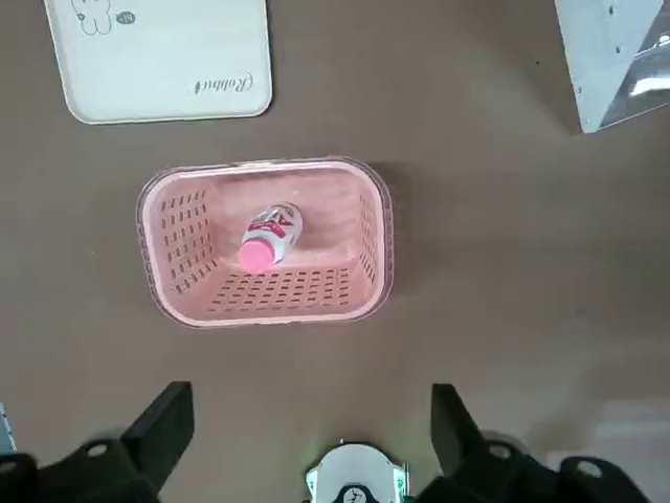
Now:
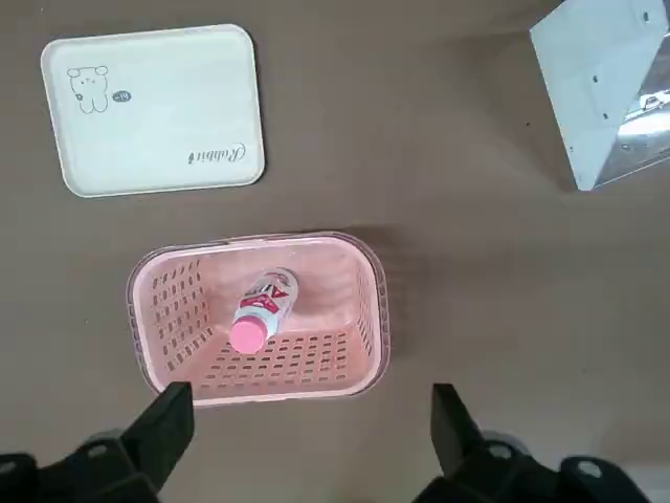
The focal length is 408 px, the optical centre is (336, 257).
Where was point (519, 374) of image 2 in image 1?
[512, 314]
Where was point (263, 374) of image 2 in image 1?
[267, 301]
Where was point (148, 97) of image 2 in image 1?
[153, 20]
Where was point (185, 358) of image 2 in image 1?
[192, 285]
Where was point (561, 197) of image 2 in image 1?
[567, 138]
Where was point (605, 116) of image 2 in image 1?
[618, 50]
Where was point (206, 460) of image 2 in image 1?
[209, 388]
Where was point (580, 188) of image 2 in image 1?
[584, 130]
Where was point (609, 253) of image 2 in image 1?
[608, 197]
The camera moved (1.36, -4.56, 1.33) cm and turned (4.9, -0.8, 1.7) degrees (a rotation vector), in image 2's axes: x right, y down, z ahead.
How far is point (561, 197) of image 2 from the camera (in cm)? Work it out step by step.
Match in image 1: (567, 138)
Lens distortion: small
With the camera's turn undone = (567, 138) rotated by (-4.9, 0.8, -1.7) degrees = (566, 168)
Disparity in y = 168 - 197 = -29 px
Pixels from centre = 168 - 257 = -89 px
Depth = (focal length * move down - pixels from centre * move ahead) / disparity = (408 * (-4.56) - (-89) * 1.33) / (-29) = (-1860.48 - (-118.37)) / (-29) = -1742.11 / (-29) = 60.1 cm
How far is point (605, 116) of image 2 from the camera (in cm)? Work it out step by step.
Match in image 1: (618, 50)
Lens distortion: small
With the camera's turn undone = (618, 50) rotated by (-4.9, 0.8, -1.7) degrees = (610, 82)
Disparity in y = 82 - 116 = -34 px
Pixels from centre = 82 - 257 = -175 px
Depth = (focal length * move down - pixels from centre * move ahead) / disparity = (408 * (-4.56) - (-175) * 1.33) / (-34) = (-1860.48 - (-232.75)) / (-34) = -1627.73 / (-34) = 47.9 cm
